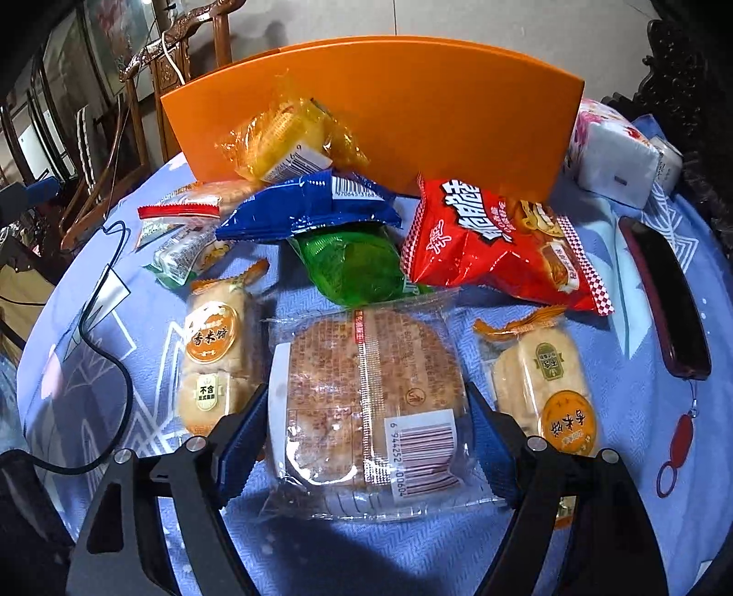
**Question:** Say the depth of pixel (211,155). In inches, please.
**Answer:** 8.3 in

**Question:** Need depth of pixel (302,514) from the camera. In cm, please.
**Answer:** 8.6 cm

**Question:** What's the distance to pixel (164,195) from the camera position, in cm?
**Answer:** 26.0 cm

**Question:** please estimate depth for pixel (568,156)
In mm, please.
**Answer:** 237 mm

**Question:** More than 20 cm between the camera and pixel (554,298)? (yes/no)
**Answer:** No

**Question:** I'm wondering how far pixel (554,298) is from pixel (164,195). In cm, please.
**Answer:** 39.6 cm

